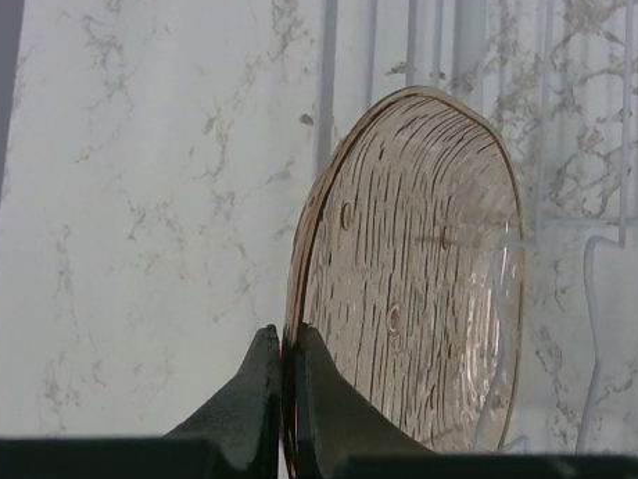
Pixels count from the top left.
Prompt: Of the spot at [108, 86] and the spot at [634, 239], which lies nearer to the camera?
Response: spot at [634, 239]

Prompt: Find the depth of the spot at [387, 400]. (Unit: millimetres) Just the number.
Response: 176

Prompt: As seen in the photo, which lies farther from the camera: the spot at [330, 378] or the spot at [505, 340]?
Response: spot at [505, 340]

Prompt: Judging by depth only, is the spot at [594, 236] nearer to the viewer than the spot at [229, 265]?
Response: yes

